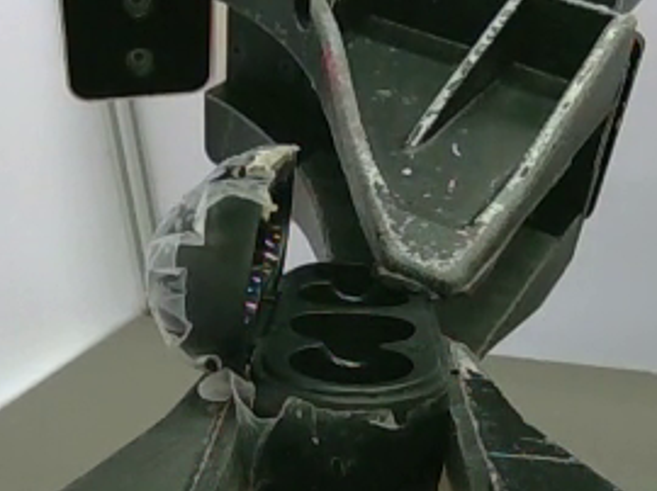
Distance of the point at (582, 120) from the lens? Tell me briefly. The point at (582, 120) is at a depth of 7.2in.
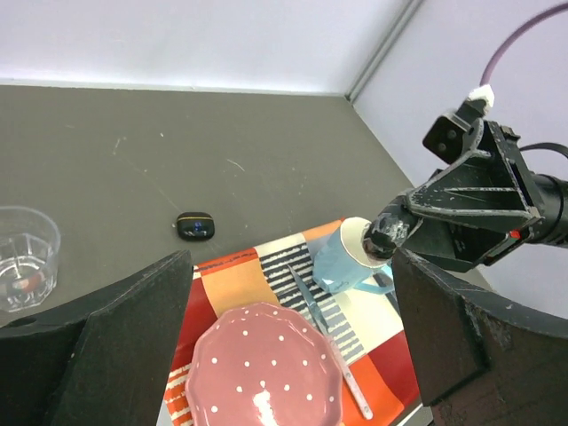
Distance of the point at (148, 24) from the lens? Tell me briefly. The point at (148, 24) is at a depth of 23.3in.
